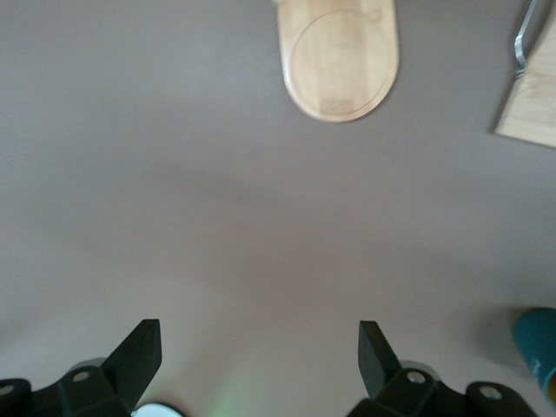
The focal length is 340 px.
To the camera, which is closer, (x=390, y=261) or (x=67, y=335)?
(x=390, y=261)

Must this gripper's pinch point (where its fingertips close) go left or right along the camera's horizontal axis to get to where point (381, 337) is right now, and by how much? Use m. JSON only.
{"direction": "right", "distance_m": 0.050}

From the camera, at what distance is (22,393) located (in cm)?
9.6

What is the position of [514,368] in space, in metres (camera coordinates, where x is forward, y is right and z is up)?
(0.450, 0.315, -0.211)

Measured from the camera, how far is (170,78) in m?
0.485

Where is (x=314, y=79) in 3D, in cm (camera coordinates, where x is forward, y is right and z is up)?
(42.2, 4.3, 16.7)

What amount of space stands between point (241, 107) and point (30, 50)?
0.376 metres

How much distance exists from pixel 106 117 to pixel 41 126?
0.459ft

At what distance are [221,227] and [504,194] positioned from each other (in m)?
0.382

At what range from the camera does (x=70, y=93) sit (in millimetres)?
539

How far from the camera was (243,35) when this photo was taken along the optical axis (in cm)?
44.2

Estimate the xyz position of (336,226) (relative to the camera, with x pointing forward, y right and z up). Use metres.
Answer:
(0.470, 0.078, -0.020)

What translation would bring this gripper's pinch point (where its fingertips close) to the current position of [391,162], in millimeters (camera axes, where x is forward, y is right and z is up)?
(266, 152, 125)

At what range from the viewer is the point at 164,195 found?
53.5 cm

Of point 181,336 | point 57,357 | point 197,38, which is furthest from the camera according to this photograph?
point 57,357

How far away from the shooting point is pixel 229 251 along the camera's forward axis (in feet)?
1.729

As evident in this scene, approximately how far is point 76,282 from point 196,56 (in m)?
0.479

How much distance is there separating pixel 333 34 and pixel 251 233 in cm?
28.8

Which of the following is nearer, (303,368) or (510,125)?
(510,125)

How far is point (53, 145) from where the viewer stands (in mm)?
575

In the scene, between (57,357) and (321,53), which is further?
(57,357)

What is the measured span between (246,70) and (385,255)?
1.032ft

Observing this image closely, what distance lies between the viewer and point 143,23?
1.563ft

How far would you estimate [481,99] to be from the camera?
0.386m

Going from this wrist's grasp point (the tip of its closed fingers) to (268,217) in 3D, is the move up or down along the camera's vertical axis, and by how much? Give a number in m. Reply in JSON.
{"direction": "up", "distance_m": 0.054}

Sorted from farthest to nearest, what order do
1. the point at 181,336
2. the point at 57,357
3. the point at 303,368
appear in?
the point at 57,357, the point at 181,336, the point at 303,368

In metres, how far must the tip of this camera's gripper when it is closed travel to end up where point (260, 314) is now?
0.389
